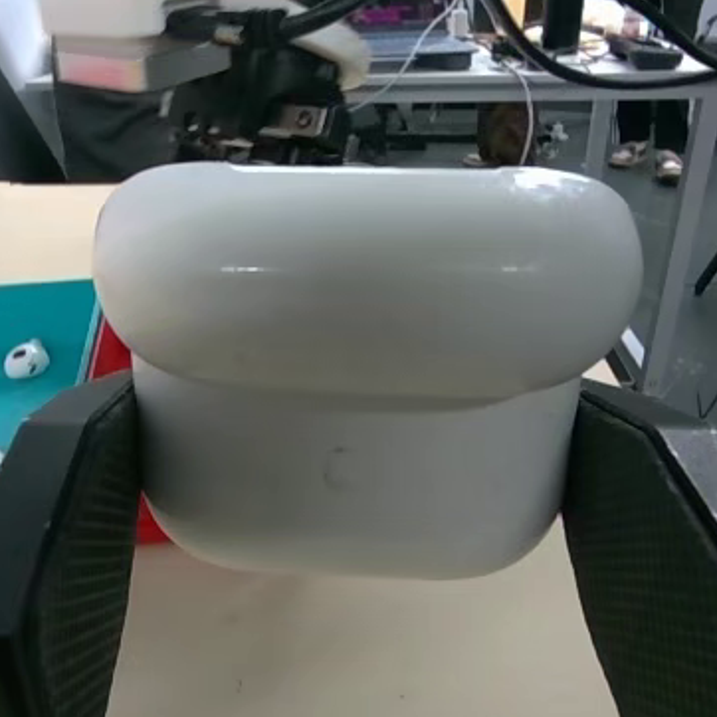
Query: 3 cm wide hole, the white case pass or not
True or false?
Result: False.
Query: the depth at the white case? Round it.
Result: It's 8 cm away.
